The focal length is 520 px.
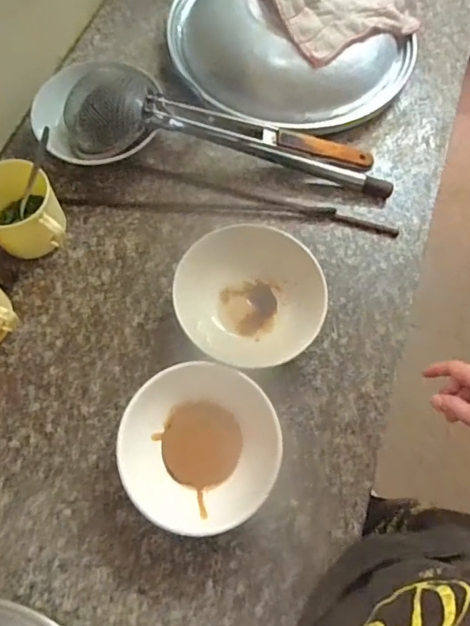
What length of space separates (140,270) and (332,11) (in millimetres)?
486

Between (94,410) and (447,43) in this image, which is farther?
(447,43)

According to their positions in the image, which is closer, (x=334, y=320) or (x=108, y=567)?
(x=108, y=567)

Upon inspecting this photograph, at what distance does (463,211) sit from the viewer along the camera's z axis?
65.36 inches

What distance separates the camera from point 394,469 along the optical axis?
1.356 m

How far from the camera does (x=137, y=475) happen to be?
0.578 metres

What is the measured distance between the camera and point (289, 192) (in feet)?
2.492

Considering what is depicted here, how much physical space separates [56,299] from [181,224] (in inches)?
7.81

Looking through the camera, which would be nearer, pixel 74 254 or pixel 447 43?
pixel 74 254

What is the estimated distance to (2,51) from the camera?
854mm

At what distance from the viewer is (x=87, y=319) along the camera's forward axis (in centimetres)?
68.5

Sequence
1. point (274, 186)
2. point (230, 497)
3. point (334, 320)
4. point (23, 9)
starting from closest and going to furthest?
1. point (230, 497)
2. point (334, 320)
3. point (274, 186)
4. point (23, 9)

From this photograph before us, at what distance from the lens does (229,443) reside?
62.5 centimetres

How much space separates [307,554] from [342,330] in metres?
0.264

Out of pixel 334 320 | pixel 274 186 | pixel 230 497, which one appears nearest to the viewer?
pixel 230 497

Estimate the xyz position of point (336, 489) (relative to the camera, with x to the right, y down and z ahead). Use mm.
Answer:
(116, 202, 622)

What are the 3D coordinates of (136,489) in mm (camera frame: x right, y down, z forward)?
(-104, 185, 566)

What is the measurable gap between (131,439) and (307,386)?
8.56 inches

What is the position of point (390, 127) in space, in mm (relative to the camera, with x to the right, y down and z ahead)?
(247, -295, 805)

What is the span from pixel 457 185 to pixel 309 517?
54.43 inches

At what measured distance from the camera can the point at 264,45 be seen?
0.749 metres

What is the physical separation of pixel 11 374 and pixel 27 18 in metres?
0.634

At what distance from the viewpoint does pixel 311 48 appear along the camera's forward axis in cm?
74.0
